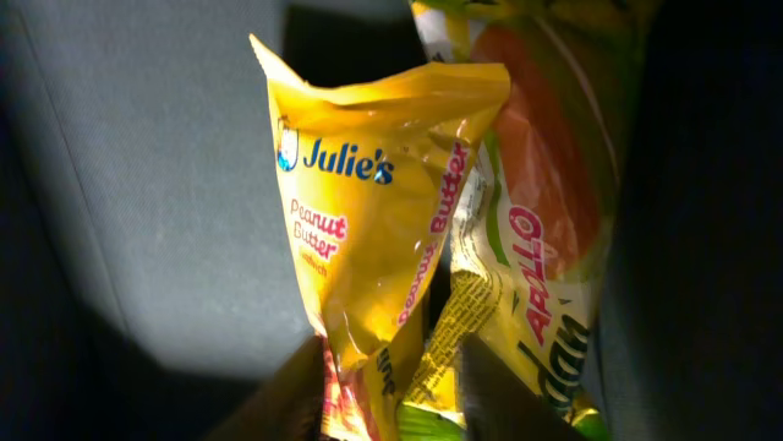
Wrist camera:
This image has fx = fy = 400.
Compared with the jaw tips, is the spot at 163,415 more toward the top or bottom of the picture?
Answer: bottom
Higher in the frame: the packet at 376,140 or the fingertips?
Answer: the packet at 376,140
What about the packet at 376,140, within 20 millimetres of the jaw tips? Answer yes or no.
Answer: no
